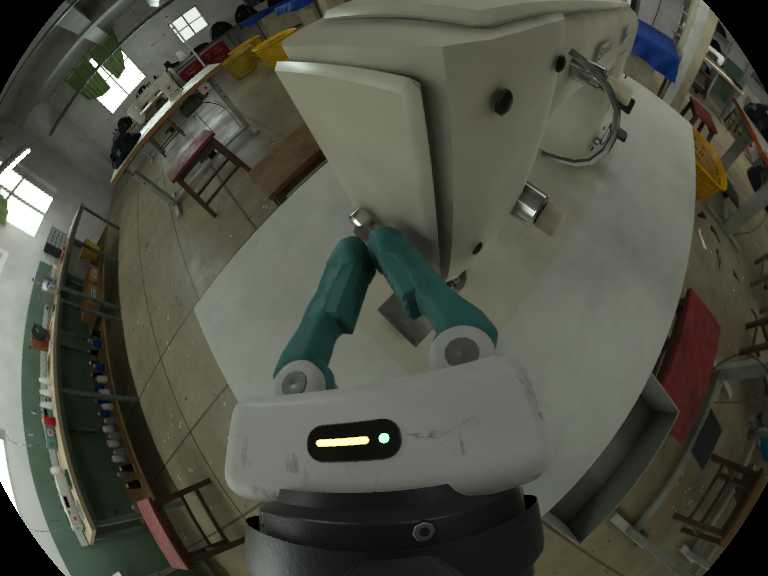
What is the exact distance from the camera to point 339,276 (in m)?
0.101

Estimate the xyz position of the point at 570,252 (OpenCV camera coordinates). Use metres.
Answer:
(0.223, -0.042, 0.253)

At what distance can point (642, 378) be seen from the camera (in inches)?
7.26

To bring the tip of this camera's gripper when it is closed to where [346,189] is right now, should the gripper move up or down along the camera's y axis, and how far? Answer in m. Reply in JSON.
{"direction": "up", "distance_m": 0.038}

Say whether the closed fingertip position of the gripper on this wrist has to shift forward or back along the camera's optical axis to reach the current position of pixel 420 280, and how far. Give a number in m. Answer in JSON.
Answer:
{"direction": "back", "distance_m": 0.034}

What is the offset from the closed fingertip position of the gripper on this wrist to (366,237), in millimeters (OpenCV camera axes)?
(-3, -9, 15)

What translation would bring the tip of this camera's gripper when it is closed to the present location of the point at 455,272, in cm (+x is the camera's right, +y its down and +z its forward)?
(5.2, 0.8, 4.2)

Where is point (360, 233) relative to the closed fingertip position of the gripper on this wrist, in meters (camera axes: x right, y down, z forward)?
(-0.007, -0.011, 0.017)

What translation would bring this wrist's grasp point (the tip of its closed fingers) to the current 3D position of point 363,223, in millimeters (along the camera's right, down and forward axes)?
(-5, -17, 17)

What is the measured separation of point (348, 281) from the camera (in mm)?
99

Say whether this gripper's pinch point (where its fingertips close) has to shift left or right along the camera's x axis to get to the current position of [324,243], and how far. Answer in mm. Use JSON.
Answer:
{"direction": "left", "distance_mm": 72}

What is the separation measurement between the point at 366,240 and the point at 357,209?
20 mm

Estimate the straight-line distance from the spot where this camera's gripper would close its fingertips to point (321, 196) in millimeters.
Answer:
276

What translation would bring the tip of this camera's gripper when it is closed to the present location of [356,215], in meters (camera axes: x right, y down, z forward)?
(-0.009, -0.022, 0.017)

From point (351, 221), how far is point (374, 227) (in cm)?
1.4

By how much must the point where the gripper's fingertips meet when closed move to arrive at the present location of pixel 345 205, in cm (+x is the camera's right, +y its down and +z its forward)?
(-4.7, -9.5, 21.9)

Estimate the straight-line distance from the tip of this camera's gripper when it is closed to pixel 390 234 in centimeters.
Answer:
1.9

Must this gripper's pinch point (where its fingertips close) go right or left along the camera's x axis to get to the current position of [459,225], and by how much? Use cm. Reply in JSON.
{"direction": "right", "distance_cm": 3.7}

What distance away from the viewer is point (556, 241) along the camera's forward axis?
260mm
